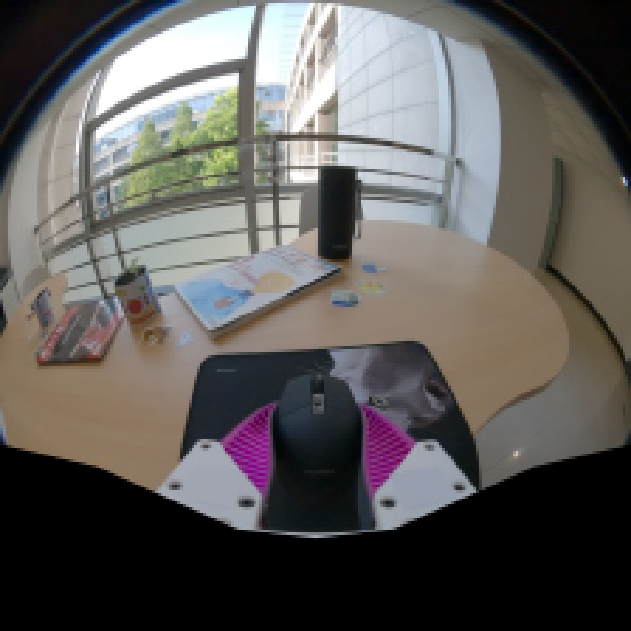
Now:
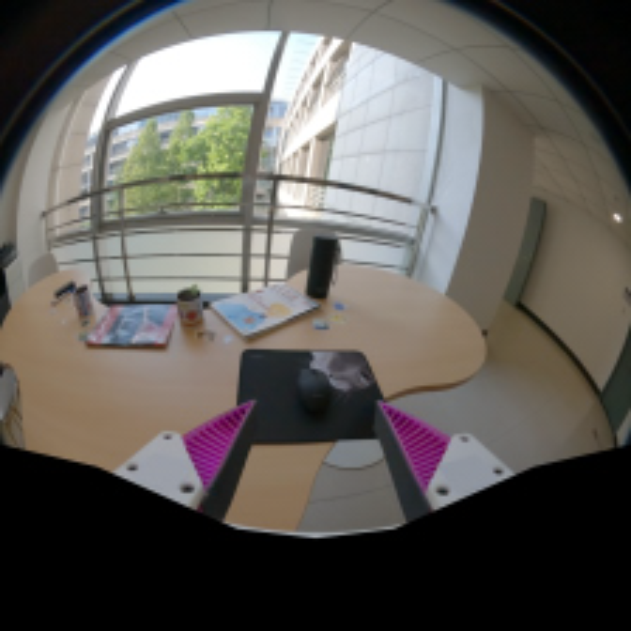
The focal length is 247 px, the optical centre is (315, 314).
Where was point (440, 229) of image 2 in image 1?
[469, 182]
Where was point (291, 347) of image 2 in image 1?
[292, 345]
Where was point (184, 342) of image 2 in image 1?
[128, 349]
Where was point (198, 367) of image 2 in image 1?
[133, 394]
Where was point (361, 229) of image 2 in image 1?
[380, 187]
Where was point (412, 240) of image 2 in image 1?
[440, 197]
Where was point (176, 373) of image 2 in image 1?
[105, 403]
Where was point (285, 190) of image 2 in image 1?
[288, 152]
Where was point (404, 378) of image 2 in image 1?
[495, 385]
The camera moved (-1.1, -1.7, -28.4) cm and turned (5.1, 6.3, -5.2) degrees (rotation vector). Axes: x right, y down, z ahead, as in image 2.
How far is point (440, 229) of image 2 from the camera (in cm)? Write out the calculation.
Match in image 1: (469, 182)
Lens distortion: too large to triangulate
Depth by eye: about 182.7 cm
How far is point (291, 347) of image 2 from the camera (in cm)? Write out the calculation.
Match in image 1: (292, 345)
Lens distortion: small
With the camera's turn undone = (292, 345) rotated by (-5.1, -6.3, 5.2) degrees = (260, 365)
Disparity in x = 260 - 291 = -31 px
Pixels from centre = 260 - 315 = -55 px
Depth = (focal length * move right - pixels from centre * move ahead) / disparity = (247 * (-1.1) - (-55) * (-28.4)) / (-31) = (-271.7 - 1562) / (-31) = -1833.7 / (-31) = 59.2 cm
